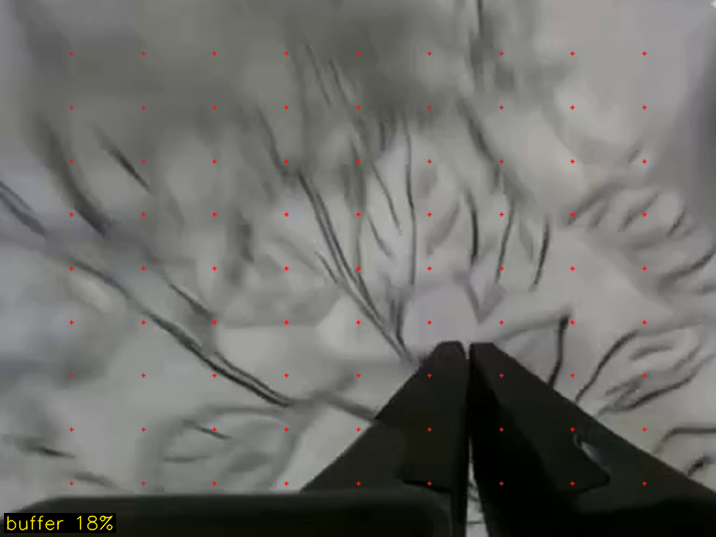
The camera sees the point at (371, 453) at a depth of 0.066 metres.
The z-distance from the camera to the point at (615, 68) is 0.192 metres.
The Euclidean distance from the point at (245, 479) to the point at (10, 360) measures 0.069 metres.
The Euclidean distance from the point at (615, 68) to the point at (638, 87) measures 0.010 metres.
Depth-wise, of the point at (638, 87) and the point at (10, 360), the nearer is the point at (10, 360).
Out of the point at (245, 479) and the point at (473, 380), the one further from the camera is the point at (245, 479).
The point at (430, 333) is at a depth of 0.171 metres.
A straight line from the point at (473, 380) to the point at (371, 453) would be 0.028 metres long.
